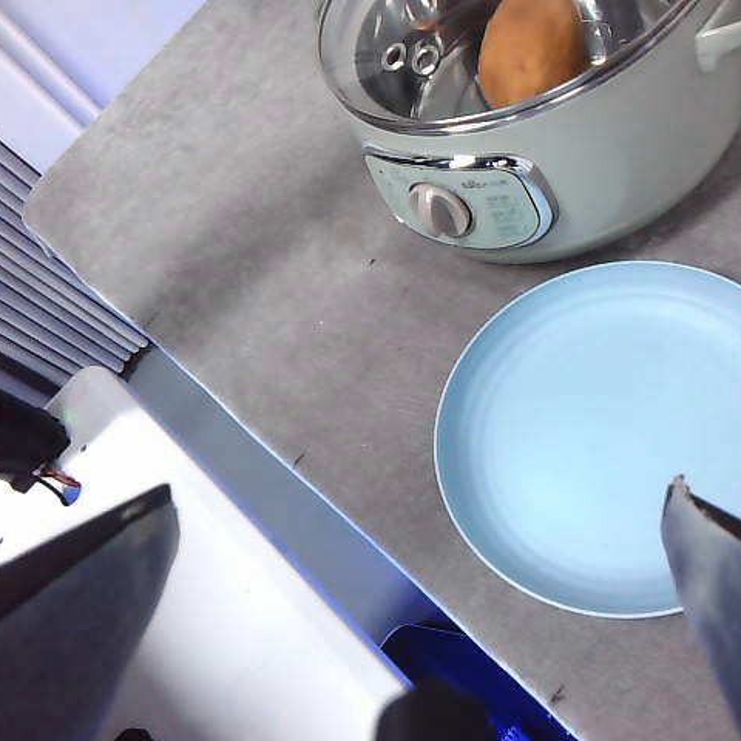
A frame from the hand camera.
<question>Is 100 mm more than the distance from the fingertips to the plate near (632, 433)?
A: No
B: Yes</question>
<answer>A</answer>
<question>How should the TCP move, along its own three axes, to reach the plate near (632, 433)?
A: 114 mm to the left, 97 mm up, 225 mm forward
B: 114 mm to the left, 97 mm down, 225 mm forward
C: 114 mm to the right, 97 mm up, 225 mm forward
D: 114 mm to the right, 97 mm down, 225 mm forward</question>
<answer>D</answer>
